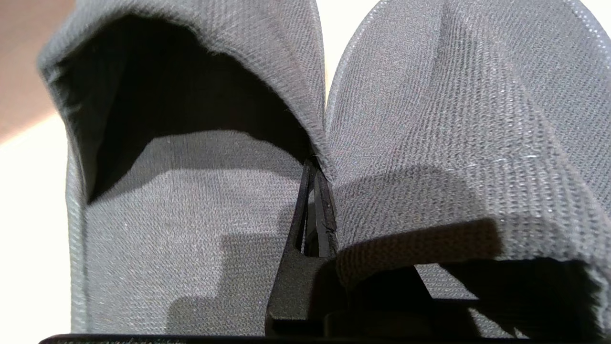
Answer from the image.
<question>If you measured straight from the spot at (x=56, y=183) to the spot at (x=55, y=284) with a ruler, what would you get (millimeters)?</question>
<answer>54 mm</answer>
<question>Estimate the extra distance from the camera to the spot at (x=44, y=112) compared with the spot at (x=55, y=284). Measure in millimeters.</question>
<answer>25 mm</answer>
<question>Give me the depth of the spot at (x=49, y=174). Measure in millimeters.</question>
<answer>172 mm</answer>
